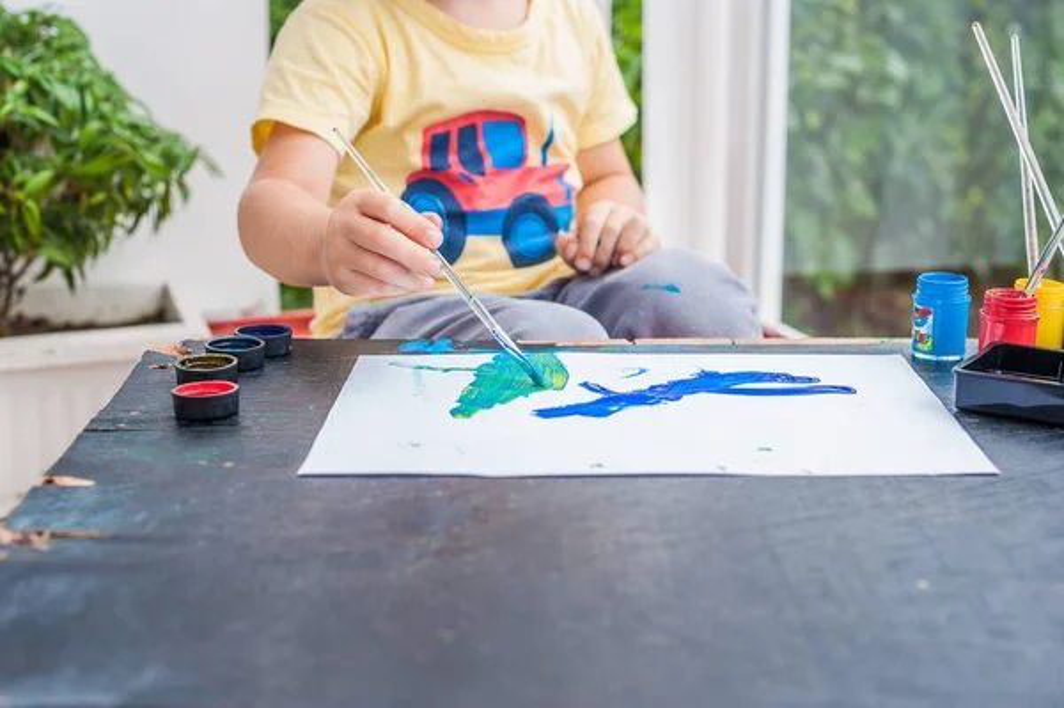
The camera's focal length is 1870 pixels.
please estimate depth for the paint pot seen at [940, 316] Along the camera's viewing axis, the paint pot seen at [940, 316] is 95.3 cm out.
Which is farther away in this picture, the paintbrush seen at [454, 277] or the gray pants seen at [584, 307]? For the paintbrush seen at [454, 277] versus the gray pants seen at [584, 307], the deeper object is the gray pants.
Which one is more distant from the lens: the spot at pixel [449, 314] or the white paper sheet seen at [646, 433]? Between the spot at pixel [449, 314] and the white paper sheet seen at [646, 433], the more distant from the lens is the spot at pixel [449, 314].
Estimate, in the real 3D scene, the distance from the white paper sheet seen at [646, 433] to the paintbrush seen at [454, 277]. distance from the white paper sheet seen at [646, 433] to the paintbrush seen at [454, 277] is roughly 13.7 cm
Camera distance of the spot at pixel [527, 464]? The estimated depth of the spot at pixel [527, 464] from the camera is 79.9 cm.
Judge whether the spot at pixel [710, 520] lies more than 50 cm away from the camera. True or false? True.
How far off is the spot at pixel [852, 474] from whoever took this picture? The camera sees the spot at pixel [852, 474] at a depth of 78.9 cm.
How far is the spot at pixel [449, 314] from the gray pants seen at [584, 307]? The spot at pixel [449, 314] and the gray pants seen at [584, 307] sit about 9.5 cm from each other.
